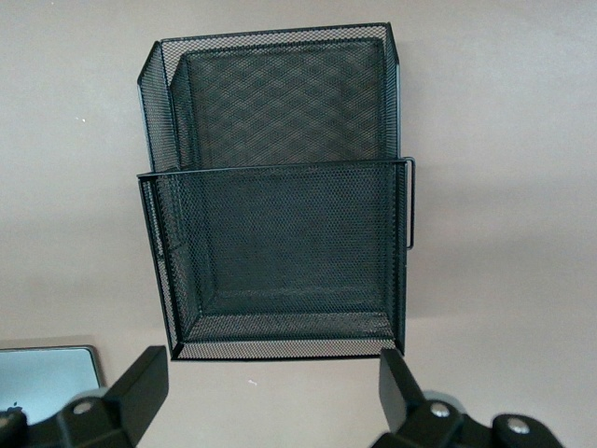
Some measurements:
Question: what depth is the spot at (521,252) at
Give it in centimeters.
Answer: ~48.5 centimeters

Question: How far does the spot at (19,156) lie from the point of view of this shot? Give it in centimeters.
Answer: ~49.5 centimeters

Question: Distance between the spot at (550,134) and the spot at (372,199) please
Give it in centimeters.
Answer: ~23.4 centimeters

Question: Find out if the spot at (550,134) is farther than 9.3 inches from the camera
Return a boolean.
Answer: true

